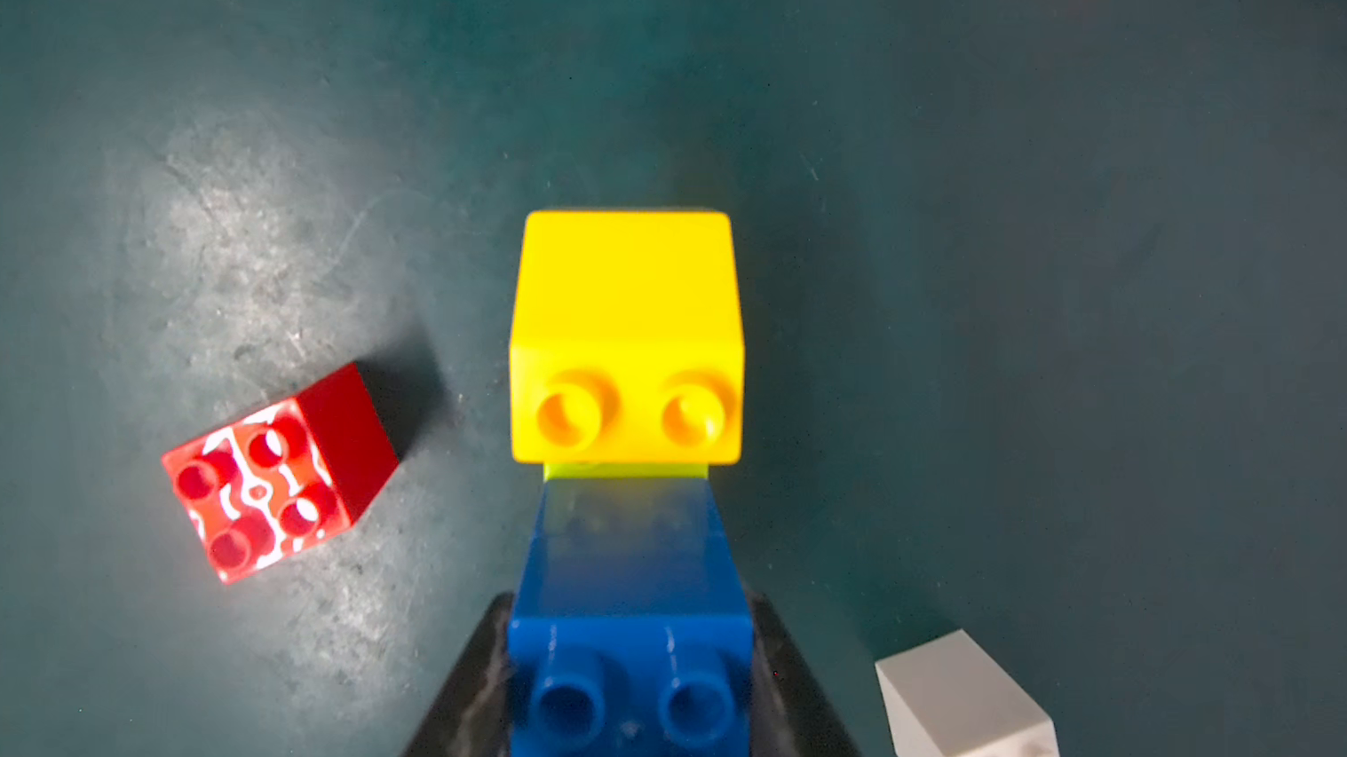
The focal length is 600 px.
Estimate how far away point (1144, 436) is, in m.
0.208
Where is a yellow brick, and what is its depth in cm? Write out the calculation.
Location: (624, 311)
Endpoints: (511, 343), (744, 343)
Apparent size = 744 − 511 = 233 px
Physical size ≈ 3.7 cm
Distance from the camera = focal length × physical size / apparent size = 600 × 3.7 / 233 = 9.5 cm
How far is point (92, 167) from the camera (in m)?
0.166
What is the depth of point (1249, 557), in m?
0.215
